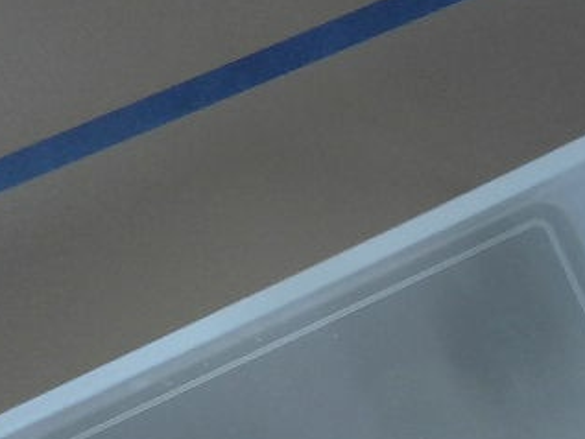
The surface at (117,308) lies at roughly 0.263 m from the camera.
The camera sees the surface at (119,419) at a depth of 0.258 m.
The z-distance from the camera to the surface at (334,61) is 0.265 m.
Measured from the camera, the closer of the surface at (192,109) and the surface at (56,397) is the surface at (56,397).
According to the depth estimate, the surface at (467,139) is 0.263 m from the camera.
